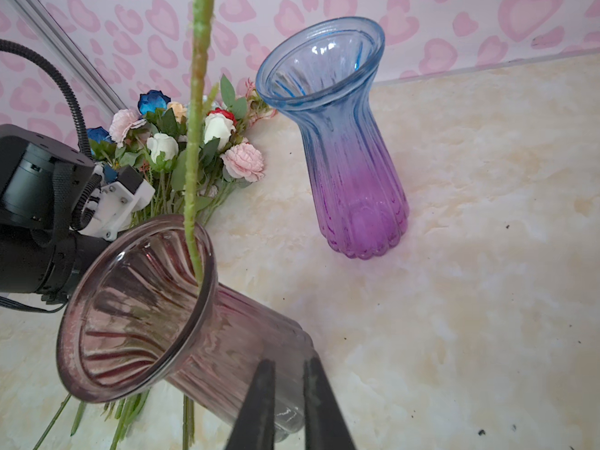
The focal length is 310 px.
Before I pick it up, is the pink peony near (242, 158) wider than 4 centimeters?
Yes
